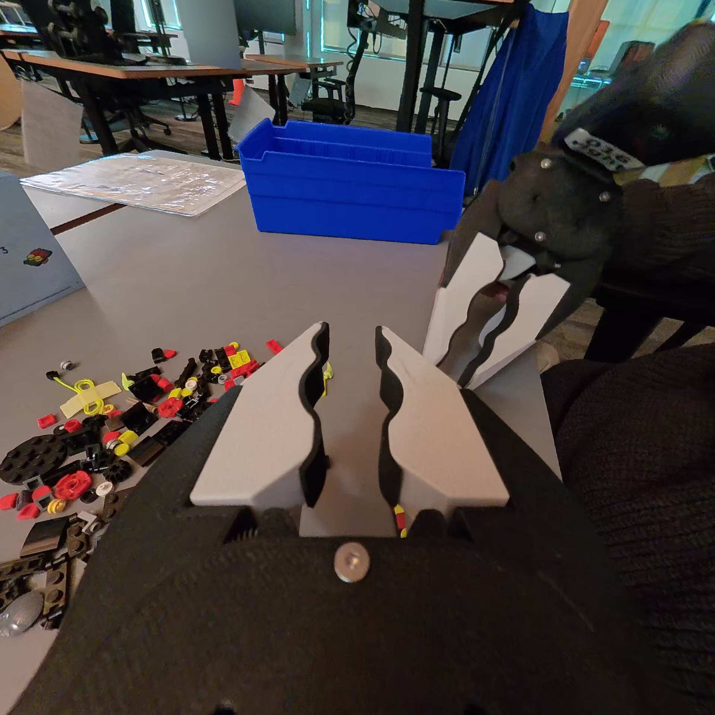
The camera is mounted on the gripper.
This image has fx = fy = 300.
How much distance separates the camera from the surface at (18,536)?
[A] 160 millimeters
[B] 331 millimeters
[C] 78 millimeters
A
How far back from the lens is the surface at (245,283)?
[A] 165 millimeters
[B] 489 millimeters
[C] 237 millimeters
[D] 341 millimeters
D
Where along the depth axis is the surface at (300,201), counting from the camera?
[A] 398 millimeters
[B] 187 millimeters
A
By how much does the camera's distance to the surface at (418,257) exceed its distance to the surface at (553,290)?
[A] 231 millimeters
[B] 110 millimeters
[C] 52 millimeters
A
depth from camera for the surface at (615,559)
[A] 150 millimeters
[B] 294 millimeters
A
